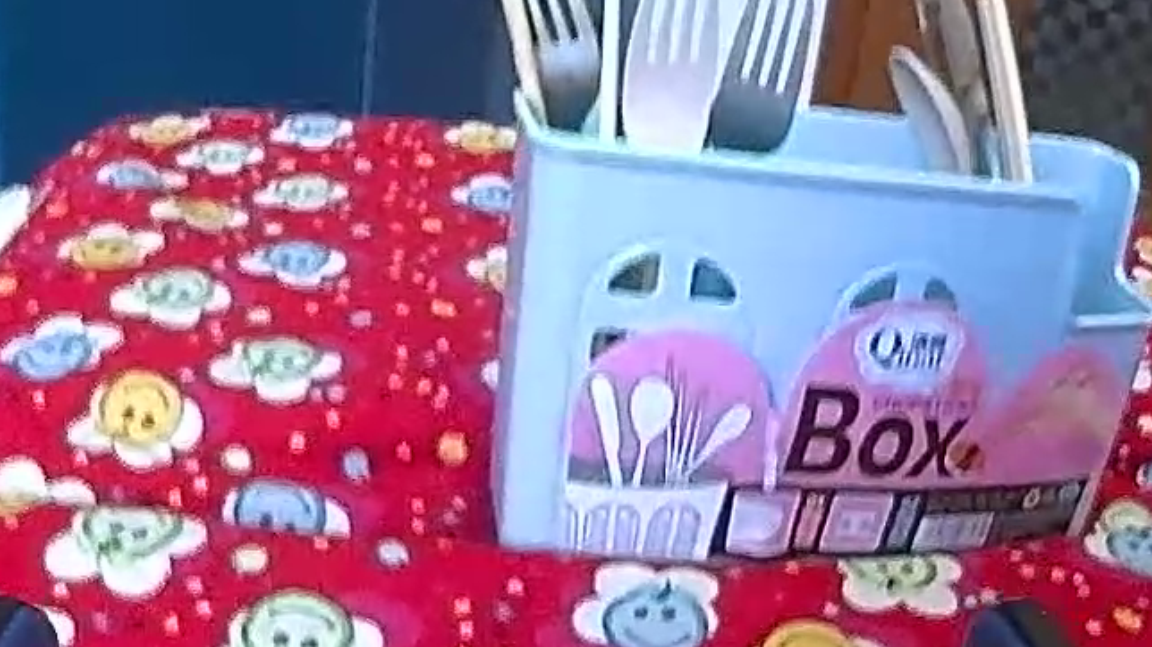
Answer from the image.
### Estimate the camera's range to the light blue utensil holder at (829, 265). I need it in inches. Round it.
10 inches

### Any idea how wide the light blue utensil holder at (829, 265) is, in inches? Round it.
5 inches

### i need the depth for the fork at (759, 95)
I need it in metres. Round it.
0.30 metres

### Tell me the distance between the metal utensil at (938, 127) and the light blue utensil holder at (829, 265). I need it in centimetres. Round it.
7 centimetres

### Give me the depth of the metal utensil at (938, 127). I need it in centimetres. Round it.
29 centimetres

